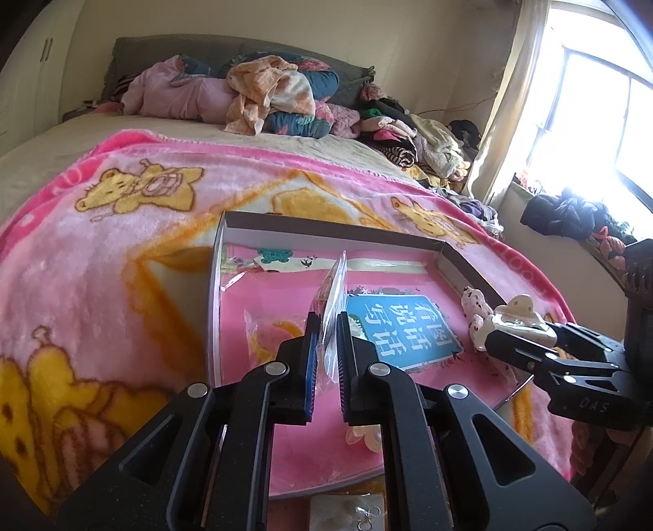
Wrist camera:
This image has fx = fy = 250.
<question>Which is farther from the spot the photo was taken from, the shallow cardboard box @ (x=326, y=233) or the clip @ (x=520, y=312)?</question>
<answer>the shallow cardboard box</answer>
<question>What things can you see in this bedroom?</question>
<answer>A bed, blanket, shallow box, small packets, clothes, curtain and window.</answer>
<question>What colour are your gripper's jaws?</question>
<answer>My gripper's jaws are black.</answer>
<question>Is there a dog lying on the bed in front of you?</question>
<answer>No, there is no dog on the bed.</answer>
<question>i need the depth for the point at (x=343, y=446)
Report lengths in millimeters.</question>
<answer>116mm</answer>
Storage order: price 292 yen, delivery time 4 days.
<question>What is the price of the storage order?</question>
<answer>The storage order's price is 292 yen.</answer>
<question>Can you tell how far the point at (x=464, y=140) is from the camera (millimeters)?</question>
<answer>1684mm</answer>
